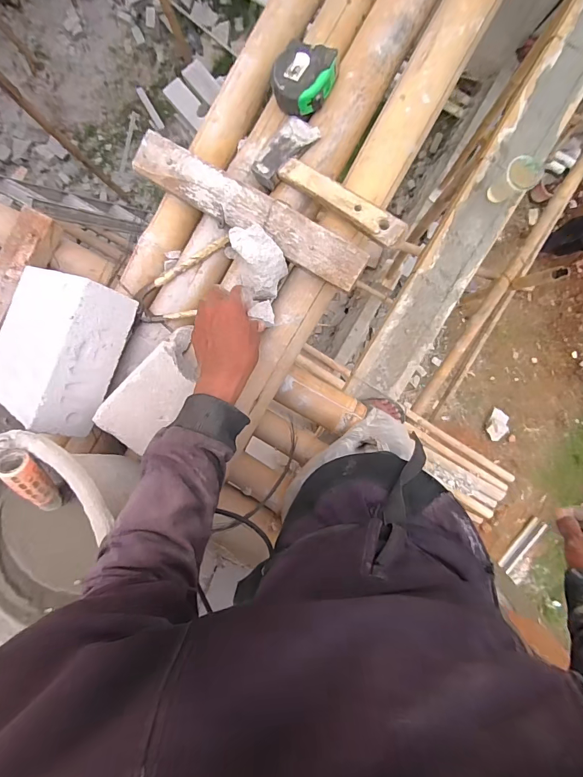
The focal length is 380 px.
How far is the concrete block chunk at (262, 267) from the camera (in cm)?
50.1
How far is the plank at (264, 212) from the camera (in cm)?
50.5
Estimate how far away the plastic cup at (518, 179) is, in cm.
113.5
